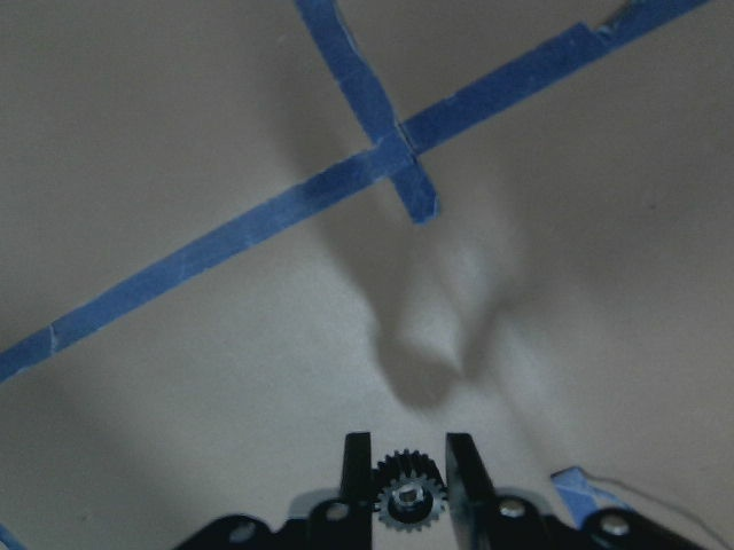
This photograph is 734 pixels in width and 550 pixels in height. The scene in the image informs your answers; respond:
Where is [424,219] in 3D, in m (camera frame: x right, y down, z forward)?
(0.016, -0.016, 0.153)

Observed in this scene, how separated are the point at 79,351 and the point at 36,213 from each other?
0.169 ft

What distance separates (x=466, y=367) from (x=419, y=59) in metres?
0.094

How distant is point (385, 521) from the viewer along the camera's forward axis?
0.157 m

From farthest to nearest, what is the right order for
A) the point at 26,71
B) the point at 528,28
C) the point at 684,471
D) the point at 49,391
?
the point at 49,391
the point at 684,471
the point at 26,71
the point at 528,28

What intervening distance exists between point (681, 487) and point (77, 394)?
218 mm

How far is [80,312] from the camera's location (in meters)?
0.184

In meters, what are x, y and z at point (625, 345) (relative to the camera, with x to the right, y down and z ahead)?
(0.077, 0.021, 0.161)

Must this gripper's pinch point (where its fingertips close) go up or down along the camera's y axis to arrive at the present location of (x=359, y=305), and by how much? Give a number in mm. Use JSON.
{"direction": "up", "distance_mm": 48}

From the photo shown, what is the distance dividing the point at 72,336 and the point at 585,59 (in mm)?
185

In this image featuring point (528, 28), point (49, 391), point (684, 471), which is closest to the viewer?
point (528, 28)

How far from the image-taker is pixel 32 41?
0.148 metres

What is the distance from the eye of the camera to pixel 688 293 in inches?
5.99

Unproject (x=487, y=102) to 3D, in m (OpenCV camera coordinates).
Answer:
(0.031, -0.045, 0.138)

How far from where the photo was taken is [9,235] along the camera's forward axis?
0.175 m

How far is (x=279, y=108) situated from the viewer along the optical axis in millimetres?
146

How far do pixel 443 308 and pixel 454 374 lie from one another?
0.024 m

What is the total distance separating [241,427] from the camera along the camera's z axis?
19.6cm

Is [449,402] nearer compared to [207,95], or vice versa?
[207,95]

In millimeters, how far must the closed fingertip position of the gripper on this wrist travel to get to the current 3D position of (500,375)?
41

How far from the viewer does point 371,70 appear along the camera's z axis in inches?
5.47

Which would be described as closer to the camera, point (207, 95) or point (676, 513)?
point (207, 95)

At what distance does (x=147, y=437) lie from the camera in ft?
0.669

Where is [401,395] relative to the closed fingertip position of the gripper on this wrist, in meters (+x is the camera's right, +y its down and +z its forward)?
(-0.001, -0.017, 0.020)

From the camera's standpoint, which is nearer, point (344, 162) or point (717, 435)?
point (344, 162)

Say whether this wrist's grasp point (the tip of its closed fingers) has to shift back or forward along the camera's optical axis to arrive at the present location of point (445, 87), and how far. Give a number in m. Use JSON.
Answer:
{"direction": "back", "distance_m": 0.022}

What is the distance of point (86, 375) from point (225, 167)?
0.329 ft
